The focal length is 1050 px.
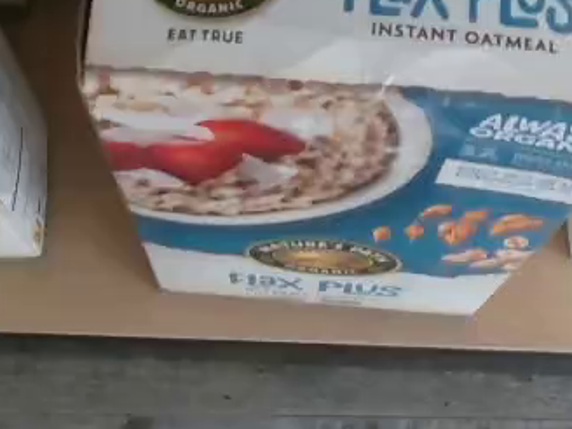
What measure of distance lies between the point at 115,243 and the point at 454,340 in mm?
142

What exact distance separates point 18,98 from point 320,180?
0.151 m

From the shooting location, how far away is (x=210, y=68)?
22.7cm

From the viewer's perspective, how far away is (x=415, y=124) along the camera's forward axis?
244 millimetres

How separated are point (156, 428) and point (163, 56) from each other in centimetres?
29.0

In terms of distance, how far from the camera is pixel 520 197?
277 mm

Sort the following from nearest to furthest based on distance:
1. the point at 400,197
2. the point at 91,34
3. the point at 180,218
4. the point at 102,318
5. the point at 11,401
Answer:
1. the point at 91,34
2. the point at 400,197
3. the point at 180,218
4. the point at 102,318
5. the point at 11,401

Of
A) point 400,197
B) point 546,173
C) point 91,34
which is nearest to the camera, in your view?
point 91,34

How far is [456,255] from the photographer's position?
325 millimetres

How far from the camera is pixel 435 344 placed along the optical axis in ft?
1.389

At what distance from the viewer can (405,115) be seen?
241 millimetres

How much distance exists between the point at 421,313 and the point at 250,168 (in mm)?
164

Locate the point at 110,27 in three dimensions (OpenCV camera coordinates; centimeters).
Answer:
(-3.8, -4.1, 23.0)

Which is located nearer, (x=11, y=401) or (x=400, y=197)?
(x=400, y=197)

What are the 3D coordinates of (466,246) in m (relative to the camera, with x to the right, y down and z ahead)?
(0.054, 0.010, 0.317)

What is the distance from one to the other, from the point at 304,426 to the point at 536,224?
0.727ft

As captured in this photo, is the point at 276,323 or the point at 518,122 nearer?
the point at 518,122

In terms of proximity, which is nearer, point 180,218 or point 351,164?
point 351,164

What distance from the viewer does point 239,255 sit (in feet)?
1.130

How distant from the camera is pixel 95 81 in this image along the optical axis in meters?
0.228

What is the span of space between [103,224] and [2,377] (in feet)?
0.367

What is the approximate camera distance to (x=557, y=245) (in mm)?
429

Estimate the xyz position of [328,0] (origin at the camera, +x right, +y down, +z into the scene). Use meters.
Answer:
(0.009, -0.046, 0.231)
